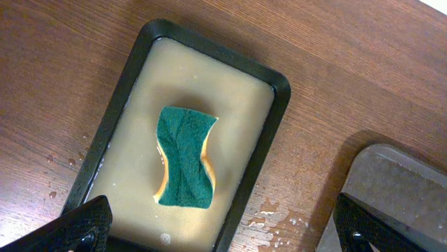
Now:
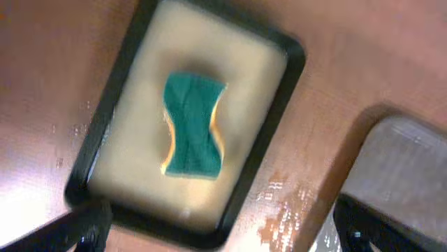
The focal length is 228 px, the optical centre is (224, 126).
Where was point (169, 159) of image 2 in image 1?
[162, 188]
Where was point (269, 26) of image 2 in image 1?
[256, 64]
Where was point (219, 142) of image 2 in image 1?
[210, 172]
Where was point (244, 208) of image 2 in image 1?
[237, 235]
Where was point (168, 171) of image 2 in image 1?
[162, 199]
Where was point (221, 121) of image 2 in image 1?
[212, 153]
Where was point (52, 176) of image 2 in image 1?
[44, 207]
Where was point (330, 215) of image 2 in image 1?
[322, 241]
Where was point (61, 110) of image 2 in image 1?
[58, 142]
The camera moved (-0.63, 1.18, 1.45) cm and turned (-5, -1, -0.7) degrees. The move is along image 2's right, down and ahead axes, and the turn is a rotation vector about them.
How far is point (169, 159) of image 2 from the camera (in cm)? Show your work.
In image 1: (162, 188)
Lens distortion: small
Corrected for the turn = (162, 188) rotated by (5, 1, 0.7) degrees = (167, 166)
Parallax in y = 166 − 159 = 7 px, too small to triangulate
Estimated depth ≈ 25.8 cm
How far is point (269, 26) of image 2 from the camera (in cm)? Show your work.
In image 1: (256, 64)
Lens distortion: small
Corrected for the turn = (256, 64) rotated by (5, 1, 0.7) degrees = (262, 42)
Parallax in y = 42 − 26 = 16 px
Pixels from centre = 42 − 126 = -84 px
Depth = (focal length × move down − pixels from centre × move ahead) / parallax = (228 × 1.18 − (-84) × 1.45) / 16 = (269.04 − (-121.8)) / 16 = 390.84 / 16 = 24.4 cm
